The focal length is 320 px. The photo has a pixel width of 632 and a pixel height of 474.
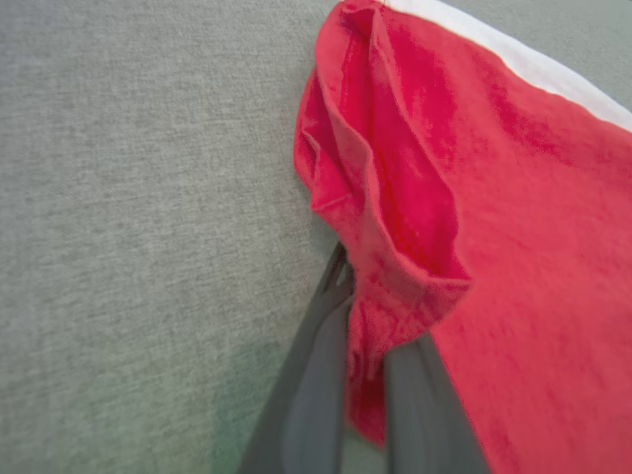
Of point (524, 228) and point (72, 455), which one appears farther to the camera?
point (524, 228)

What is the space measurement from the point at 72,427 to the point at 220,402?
0.109ft

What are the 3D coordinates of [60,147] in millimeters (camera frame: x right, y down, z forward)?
(-79, -28, 106)

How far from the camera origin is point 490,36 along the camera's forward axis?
17.3cm

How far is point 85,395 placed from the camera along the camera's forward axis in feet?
0.271

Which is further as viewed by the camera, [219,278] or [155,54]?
[155,54]

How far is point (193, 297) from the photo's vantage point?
0.309 ft

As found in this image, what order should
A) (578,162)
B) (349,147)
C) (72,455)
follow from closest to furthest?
(72,455), (349,147), (578,162)

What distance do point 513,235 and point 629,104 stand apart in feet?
0.550

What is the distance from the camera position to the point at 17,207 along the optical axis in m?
0.097

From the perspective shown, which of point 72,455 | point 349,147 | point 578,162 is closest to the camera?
point 72,455

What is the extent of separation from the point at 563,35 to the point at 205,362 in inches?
11.62

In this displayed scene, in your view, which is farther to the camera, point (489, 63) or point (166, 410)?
point (489, 63)

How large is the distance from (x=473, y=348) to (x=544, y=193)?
0.255 ft

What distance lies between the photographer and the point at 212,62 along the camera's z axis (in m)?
0.130

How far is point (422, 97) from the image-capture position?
0.442ft

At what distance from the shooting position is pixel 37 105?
11.0cm

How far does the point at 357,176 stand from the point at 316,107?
3.6cm

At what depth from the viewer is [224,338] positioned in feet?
0.301

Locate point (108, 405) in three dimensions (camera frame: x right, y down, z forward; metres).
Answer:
(-0.050, 0.041, 0.083)

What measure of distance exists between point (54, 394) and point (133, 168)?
0.064 m

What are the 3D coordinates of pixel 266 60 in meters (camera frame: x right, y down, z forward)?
(-0.020, -0.075, 0.135)

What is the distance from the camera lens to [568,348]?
0.332 feet
